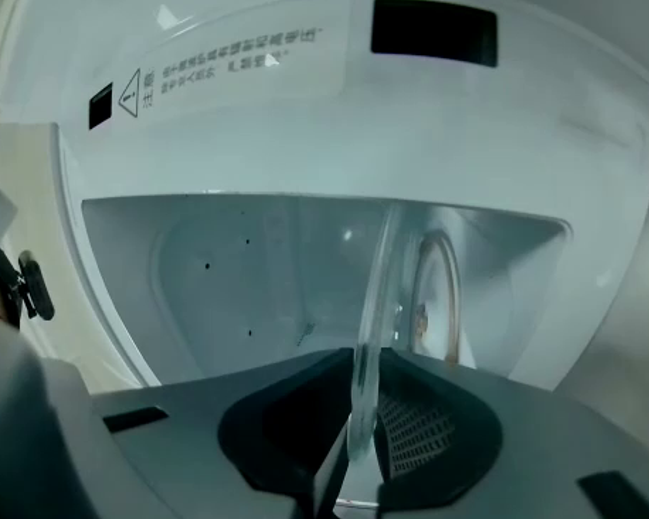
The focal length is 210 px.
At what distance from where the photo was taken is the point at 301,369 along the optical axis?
8.0 cm

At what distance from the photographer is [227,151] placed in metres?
0.058

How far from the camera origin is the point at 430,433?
0.202 ft

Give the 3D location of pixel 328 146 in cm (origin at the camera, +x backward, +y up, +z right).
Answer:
(-5.0, 2.8, 0.0)

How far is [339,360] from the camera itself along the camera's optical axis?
0.094 metres

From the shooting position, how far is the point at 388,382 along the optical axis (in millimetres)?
91

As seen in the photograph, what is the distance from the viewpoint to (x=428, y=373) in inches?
2.71

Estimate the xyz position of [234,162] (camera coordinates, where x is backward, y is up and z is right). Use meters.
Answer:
(-0.058, 0.027, -0.027)

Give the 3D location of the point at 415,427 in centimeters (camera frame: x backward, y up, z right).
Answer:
(-7.1, -7.0, 3.4)

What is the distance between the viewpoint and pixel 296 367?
0.269 ft

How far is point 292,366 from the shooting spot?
8.3 cm

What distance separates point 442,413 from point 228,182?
0.325ft

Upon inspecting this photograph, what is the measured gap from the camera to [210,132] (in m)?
0.058
